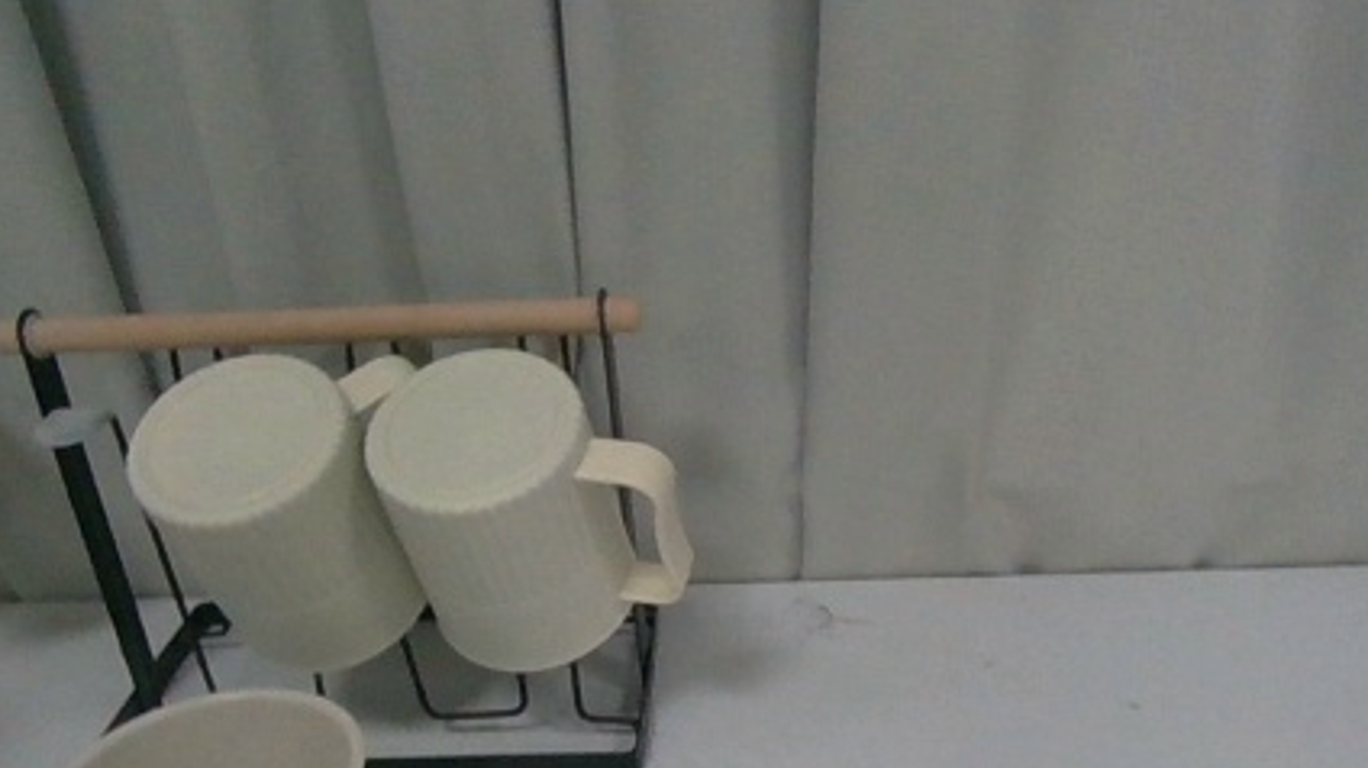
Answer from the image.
Question: Is the cup too wide to fit between gripper fingers that open to 4 cm?
[A] Yes
[B] No
Answer: A

Question: which way should the small white mug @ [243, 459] move sideways to be horizontally centered in the image? choose one please.
[A] left
[B] right
Answer: B

Question: To bring the small white mug to the cup, is the motion to the right or to the left in the image?
[A] left
[B] right
Answer: B

